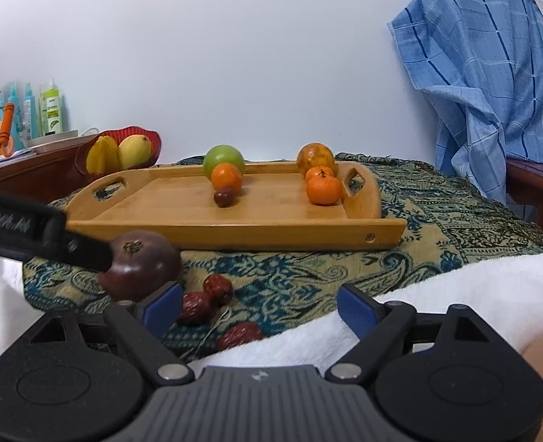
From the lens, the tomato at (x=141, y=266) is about 187 millimeters away.
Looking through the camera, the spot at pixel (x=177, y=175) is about 496 millimeters away.
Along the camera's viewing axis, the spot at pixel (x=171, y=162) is 844 millimeters out.
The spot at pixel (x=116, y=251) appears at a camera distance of 193 millimeters.
